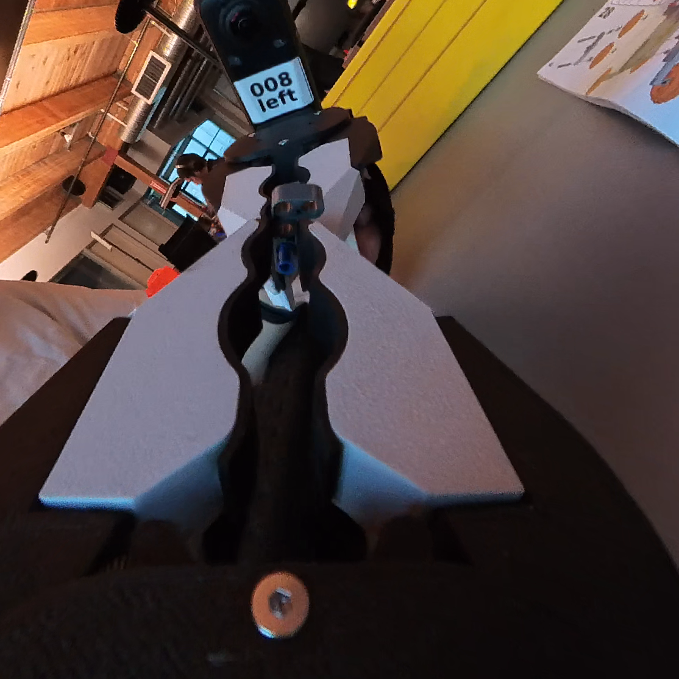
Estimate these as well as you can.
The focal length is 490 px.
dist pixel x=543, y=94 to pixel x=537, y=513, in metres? 0.322 metres
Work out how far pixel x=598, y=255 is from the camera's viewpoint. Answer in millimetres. 195 millimetres
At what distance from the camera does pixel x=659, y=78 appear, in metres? 0.192 metres
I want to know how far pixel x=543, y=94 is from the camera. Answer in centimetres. 31.2 centimetres
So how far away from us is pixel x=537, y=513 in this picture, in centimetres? 7.0 centimetres
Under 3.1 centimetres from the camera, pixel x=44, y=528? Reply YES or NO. NO
